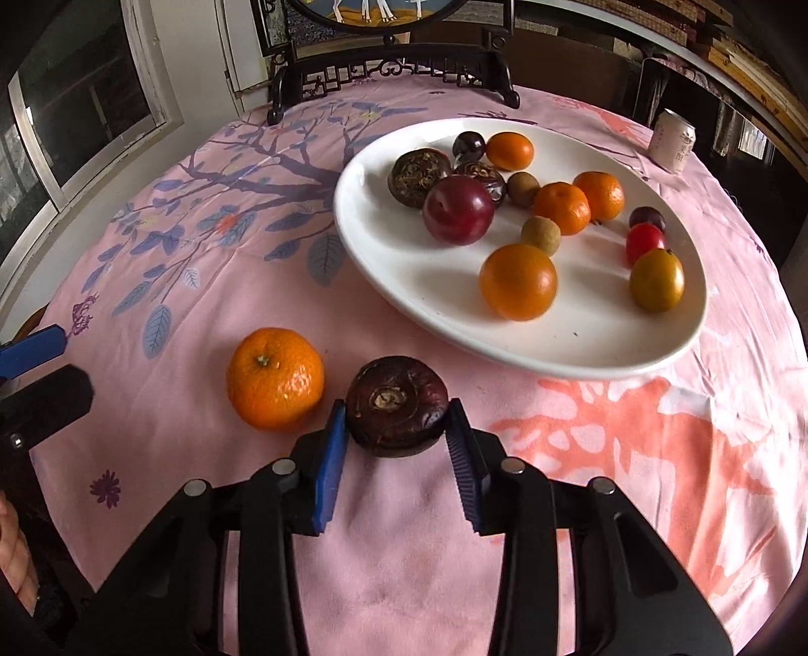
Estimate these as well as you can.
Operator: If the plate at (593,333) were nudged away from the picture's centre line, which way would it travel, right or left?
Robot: Right.
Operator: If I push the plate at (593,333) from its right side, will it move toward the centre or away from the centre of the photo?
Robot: Toward the centre.
